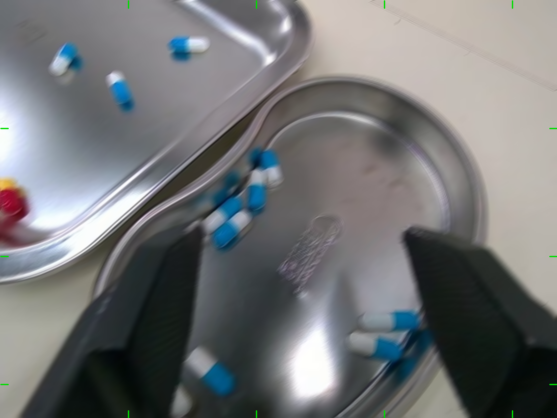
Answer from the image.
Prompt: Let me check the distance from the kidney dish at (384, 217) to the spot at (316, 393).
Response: About 84 mm

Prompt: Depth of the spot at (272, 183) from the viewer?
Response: About 165 mm

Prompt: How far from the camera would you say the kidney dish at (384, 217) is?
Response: About 164 mm

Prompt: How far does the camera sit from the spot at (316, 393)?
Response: About 129 mm

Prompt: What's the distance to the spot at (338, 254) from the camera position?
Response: About 155 mm

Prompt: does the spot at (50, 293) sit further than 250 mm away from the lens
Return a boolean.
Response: False

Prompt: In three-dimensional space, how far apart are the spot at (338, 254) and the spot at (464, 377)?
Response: About 85 mm

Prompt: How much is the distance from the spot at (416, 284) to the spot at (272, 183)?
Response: About 87 mm

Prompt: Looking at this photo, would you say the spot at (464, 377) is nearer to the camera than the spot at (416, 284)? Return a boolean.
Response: True

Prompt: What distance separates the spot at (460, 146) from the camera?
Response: About 159 mm

